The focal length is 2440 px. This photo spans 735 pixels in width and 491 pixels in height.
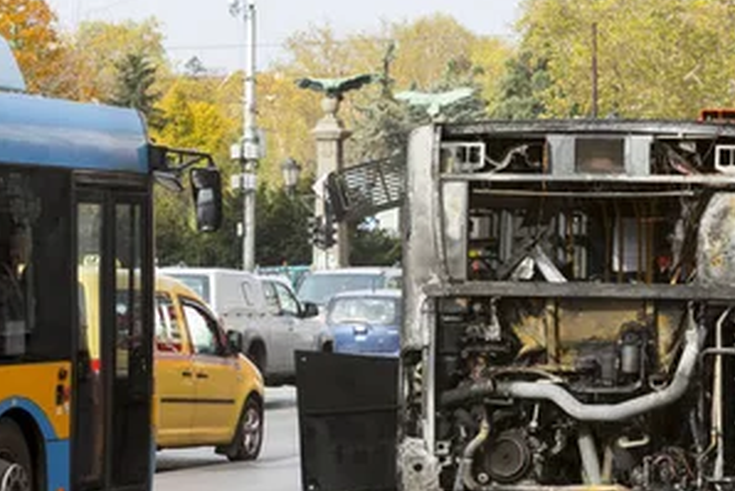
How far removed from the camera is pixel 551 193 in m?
14.8

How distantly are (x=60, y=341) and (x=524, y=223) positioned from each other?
3071 millimetres

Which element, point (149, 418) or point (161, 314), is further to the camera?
point (161, 314)

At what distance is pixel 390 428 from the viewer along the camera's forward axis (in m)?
15.4

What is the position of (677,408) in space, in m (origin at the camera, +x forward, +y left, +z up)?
(14.37, -1.83, -0.96)

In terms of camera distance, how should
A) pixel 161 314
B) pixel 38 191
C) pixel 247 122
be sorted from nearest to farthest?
pixel 38 191 < pixel 161 314 < pixel 247 122

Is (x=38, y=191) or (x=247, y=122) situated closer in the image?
(x=38, y=191)

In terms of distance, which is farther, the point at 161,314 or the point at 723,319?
the point at 161,314

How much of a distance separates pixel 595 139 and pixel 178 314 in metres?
7.96

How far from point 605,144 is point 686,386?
4.97 ft

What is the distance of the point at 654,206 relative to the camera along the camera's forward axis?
1486 cm

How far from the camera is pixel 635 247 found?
49.0 ft

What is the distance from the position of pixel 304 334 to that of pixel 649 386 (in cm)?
2295

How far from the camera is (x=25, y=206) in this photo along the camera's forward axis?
43.6ft

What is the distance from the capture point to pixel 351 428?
1546cm

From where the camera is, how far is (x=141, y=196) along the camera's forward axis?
14581 millimetres

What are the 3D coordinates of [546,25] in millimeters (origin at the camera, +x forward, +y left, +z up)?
(79751, -5847, 7173)

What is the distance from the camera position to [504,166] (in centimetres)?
1461

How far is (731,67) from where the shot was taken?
79.5 m

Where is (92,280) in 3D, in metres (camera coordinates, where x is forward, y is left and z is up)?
(14.00, 1.58, -0.20)

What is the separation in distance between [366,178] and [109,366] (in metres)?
52.7

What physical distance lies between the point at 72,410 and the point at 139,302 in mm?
988

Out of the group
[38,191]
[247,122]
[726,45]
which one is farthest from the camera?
[726,45]
